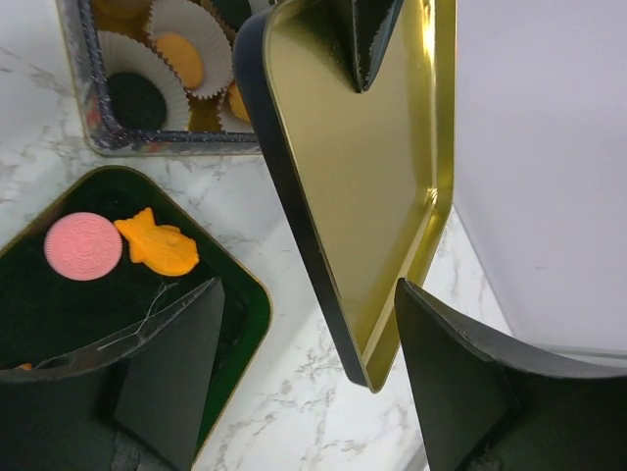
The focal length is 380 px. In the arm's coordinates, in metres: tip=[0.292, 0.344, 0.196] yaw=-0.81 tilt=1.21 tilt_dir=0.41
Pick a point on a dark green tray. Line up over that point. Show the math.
Dark green tray: at (44, 323)
Where the gripper would land: (306, 289)
Gap right in the picture ≈ -0.057 m
Gap up in the picture ≈ -0.013 m
Picture right, in the arm's axes = (cos(yaw), sin(yaw)) = (cos(-0.81), sin(-0.81)) = (0.689, -0.724)
Picture up, in the arm's axes = (-sin(yaw), cos(yaw)) = (0.724, 0.689)
Move = gap right × picture right + gap up × picture up = -0.057 × (0.689, -0.724) + (-0.013) × (0.724, 0.689) = (-0.049, 0.032) m
Target = tip + move = (0.292, 0.344) + (-0.049, 0.032) = (0.243, 0.376) m
Length of the move = √((-0.049)² + 0.032²) = 0.059 m
Lined up already (within 0.02 m)? 0.059 ≥ 0.02, so no
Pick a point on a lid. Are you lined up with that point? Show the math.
Lid: at (360, 162)
Where the gripper would land: (306, 289)
Gap right in the picture ≈ 0.037 m
Gap up in the picture ≈ 0.064 m
Picture right, in the arm's axes = (cos(yaw), sin(yaw)) = (cos(-0.81), sin(-0.81)) = (0.689, -0.724)
Picture up, in the arm's axes = (-sin(yaw), cos(yaw)) = (0.724, 0.689)
Move = gap right × picture right + gap up × picture up = 0.037 × (0.689, -0.724) + 0.064 × (0.724, 0.689) = (0.072, 0.017) m
Target = tip + move = (0.292, 0.344) + (0.072, 0.017) = (0.364, 0.361) m
Length of the move = √(0.072² + 0.017²) = 0.074 m
Lined up (within 0.02 m)? 0.074 ≥ 0.02, so no
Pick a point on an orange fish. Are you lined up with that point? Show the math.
Orange fish: at (160, 247)
Where the gripper would land: (306, 289)
Gap right in the picture ≈ 0.005 m, after correcting for the viewing angle (in raw pixels, the point is left of the landing spot)
Gap up in the picture ≈ 0.038 m
Picture right, in the arm's axes = (cos(yaw), sin(yaw)) = (cos(-0.81), sin(-0.81)) = (0.689, -0.724)
Picture up, in the arm's axes = (-sin(yaw), cos(yaw)) = (0.724, 0.689)
Move = gap right × picture right + gap up × picture up = 0.005 × (0.689, -0.724) + 0.038 × (0.724, 0.689) = (0.031, 0.023) m
Target = tip + move = (0.292, 0.344) + (0.031, 0.023) = (0.323, 0.367) m
Length of the move = √(0.031² + 0.023²) = 0.039 m
Lined up (within 0.02 m)? 0.039 ≥ 0.02, so no
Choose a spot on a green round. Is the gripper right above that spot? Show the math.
Green round: at (138, 103)
Where the gripper would land: (306, 289)
Gap right in the picture ≈ -0.020 m
Gap up in the picture ≈ 0.142 m
Picture right, in the arm's axes = (cos(yaw), sin(yaw)) = (cos(-0.81), sin(-0.81)) = (0.689, -0.724)
Picture up, in the arm's axes = (-sin(yaw), cos(yaw)) = (0.724, 0.689)
Move = gap right × picture right + gap up × picture up = -0.020 × (0.689, -0.724) + 0.142 × (0.724, 0.689) = (0.089, 0.112) m
Target = tip + move = (0.292, 0.344) + (0.089, 0.112) = (0.381, 0.456) m
Length of the move = √(0.089² + 0.112²) = 0.143 m
Lined up (within 0.02 m)? 0.143 ≥ 0.02, so no
